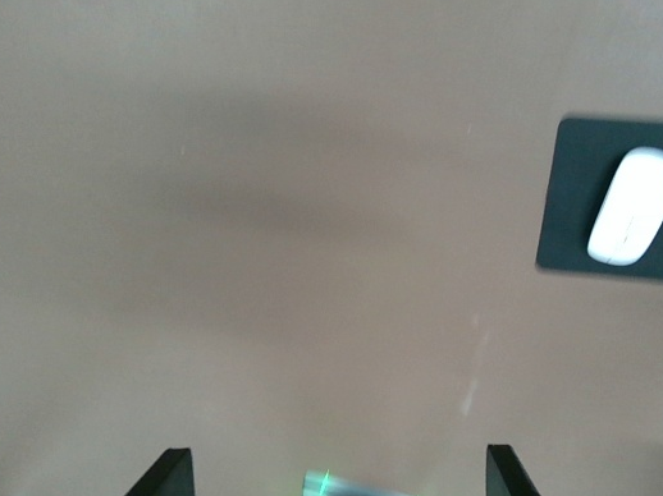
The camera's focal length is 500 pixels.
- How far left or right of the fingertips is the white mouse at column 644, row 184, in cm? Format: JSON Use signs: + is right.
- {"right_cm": 26.5}
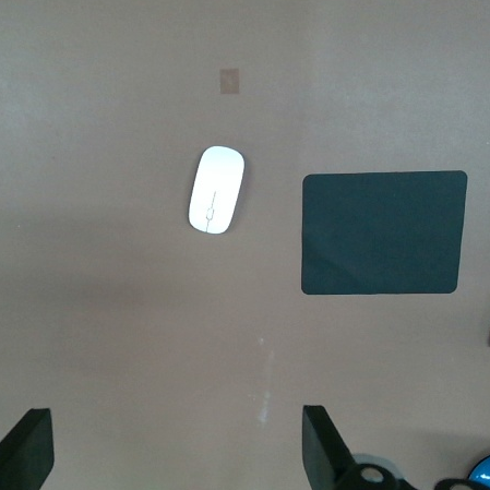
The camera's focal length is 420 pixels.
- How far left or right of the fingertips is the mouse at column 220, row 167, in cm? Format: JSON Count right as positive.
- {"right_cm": 2.8}
